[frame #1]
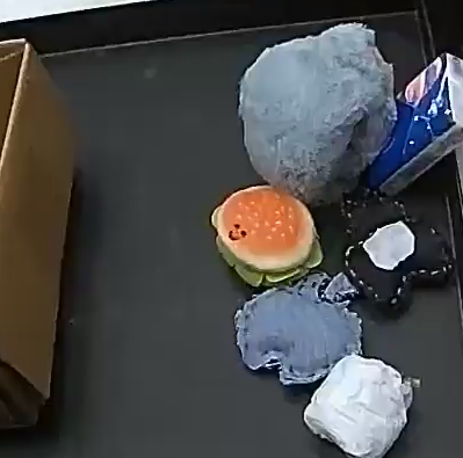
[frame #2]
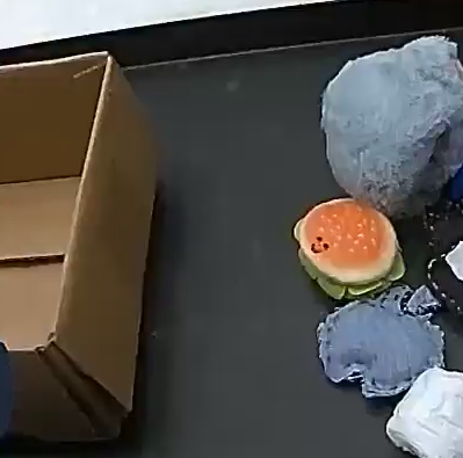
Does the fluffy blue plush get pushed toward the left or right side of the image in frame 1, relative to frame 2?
left

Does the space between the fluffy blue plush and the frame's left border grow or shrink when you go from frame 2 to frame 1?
shrink

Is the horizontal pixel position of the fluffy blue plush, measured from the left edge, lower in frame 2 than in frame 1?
no

